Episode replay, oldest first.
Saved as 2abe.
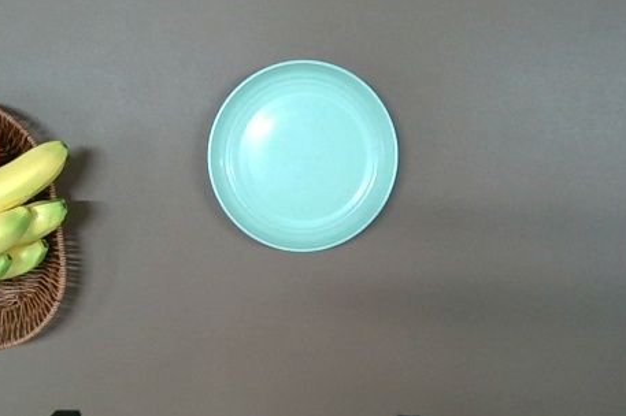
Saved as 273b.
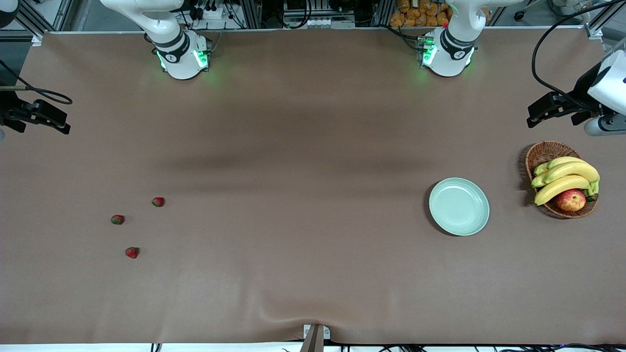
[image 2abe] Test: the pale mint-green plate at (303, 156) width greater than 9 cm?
Yes
